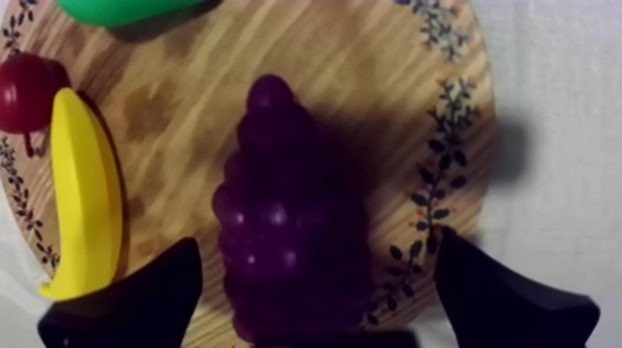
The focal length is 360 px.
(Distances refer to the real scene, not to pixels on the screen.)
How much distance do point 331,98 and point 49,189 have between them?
203 mm

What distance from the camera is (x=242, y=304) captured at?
139 mm

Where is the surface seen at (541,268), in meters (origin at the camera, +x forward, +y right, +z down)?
(0.170, 0.133, 0.053)

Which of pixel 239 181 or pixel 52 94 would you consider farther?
pixel 52 94

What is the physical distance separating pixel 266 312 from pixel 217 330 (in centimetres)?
9.1

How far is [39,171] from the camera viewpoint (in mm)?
200

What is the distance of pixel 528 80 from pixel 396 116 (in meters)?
0.07

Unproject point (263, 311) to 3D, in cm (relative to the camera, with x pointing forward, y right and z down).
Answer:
(13.6, -1.9, 5.4)

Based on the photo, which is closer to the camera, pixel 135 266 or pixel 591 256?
pixel 591 256

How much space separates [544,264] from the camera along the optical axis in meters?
0.17

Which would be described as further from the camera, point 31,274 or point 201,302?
point 31,274

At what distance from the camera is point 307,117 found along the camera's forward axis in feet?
0.46

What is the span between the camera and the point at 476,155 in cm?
15.0

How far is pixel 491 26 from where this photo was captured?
14.4cm

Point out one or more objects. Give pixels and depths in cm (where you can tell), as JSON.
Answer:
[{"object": "wooden board", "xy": [370, 73], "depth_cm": 15.4}, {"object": "green pear", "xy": [120, 9]}, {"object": "small red fruit", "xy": [25, 91], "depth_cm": 14.9}, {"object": "banana", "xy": [82, 204], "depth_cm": 16.1}]

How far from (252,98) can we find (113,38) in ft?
0.35

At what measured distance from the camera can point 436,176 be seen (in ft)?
0.52

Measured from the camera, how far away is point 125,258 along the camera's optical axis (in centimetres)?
20.8
